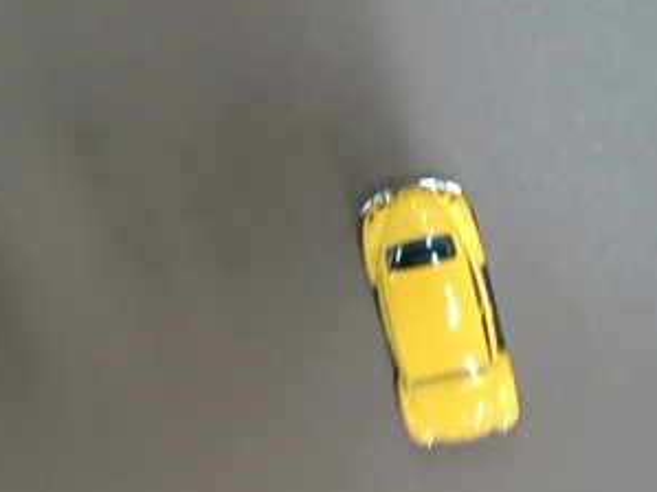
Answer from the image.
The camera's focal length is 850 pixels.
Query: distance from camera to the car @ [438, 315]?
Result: From the look of it, the car @ [438, 315] is 12.5in from the camera.
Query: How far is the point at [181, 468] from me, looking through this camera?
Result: From the viewpoint of this photo, the point at [181, 468] is 15.1in away.
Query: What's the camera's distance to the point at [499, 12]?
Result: The image puts the point at [499, 12] at a depth of 12.7in.
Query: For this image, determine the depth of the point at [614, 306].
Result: The point at [614, 306] has a depth from the camera of 13.6in.
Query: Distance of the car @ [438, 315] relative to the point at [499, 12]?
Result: From the point at [499, 12] to the car @ [438, 315] it is 4.6in.
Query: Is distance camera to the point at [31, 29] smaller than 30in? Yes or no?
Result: yes
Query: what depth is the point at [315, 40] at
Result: The range from the camera to the point at [315, 40] is 13.0in.
